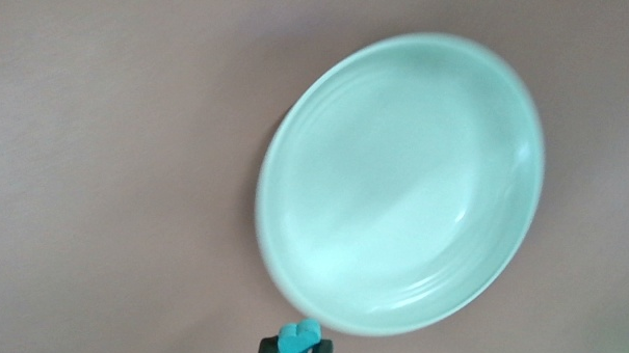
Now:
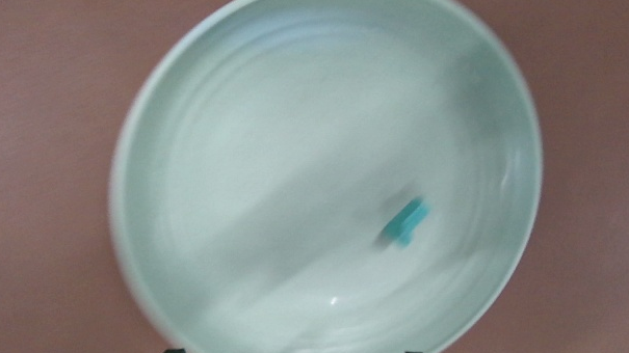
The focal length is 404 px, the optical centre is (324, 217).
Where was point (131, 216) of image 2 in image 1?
[265, 218]
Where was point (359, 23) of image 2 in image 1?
[408, 65]
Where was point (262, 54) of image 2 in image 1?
[343, 94]
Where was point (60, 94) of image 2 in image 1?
[205, 138]
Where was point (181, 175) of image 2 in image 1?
[291, 185]
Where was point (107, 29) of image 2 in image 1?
[236, 89]
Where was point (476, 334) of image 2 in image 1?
[501, 279]
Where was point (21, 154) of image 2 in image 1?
[179, 183]
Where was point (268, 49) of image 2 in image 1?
[348, 90]
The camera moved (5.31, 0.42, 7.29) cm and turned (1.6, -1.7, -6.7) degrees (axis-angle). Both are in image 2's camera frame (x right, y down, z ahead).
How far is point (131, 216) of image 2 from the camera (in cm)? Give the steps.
Same point in image 1: (265, 218)
Lens distortion: small
Without the rotation = (265, 218) rotated by (-1.6, 1.7, 6.7) degrees = (277, 223)
Disparity in x = 277 - 131 = 146 px
Pixels from centre = 277 - 324 = -47 px
Depth = (focal length × move right - pixels from centre × move ahead) / disparity = (404 × 5.31 - (-47) × 7.29) / 146 = (2145.24 - (-342.63)) / 146 = 2487.87 / 146 = 17.0 cm
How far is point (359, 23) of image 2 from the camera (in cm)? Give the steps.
Same point in image 1: (408, 65)
Lens distortion: small
Without the rotation = (408, 65) rotated by (-1.6, 1.7, 6.7) degrees = (436, 88)
Disparity in x = 436 - 359 = 77 px
Pixels from centre = 436 - 324 = 112 px
Depth = (focal length × move right - pixels from centre × move ahead) / disparity = (404 × 5.31 - 112 × 7.29) / 77 = (2145.24 - 816.48) / 77 = 1328.76 / 77 = 17.3 cm
